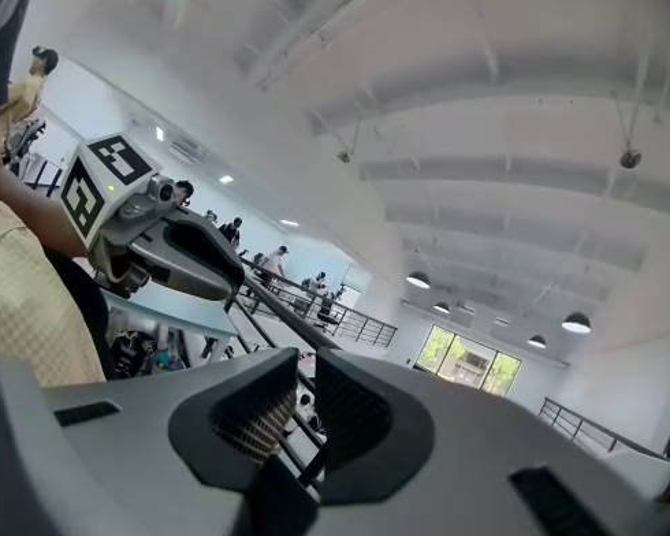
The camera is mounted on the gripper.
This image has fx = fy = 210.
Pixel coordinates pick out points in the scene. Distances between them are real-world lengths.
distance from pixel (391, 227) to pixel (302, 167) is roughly 3.0 meters
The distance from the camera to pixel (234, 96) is 2.2 meters.
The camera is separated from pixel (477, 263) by 4.5 meters.
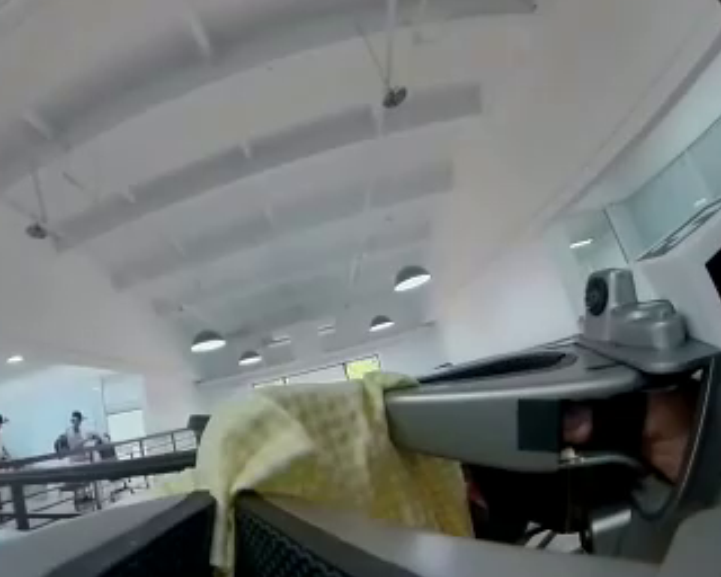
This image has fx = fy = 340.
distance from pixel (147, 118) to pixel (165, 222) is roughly 1.7 meters
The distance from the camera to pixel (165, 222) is 3.9 meters.
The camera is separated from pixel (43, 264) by 2.9 meters.
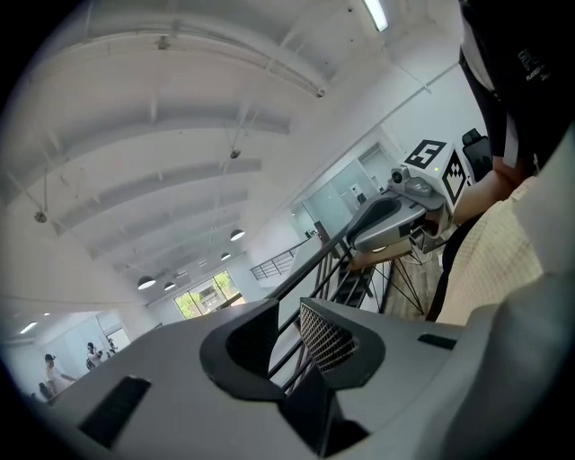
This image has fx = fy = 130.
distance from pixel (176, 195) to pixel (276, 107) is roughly 3.2 meters
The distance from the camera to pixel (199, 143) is 2.1 meters.
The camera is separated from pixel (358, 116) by 2.1 meters.
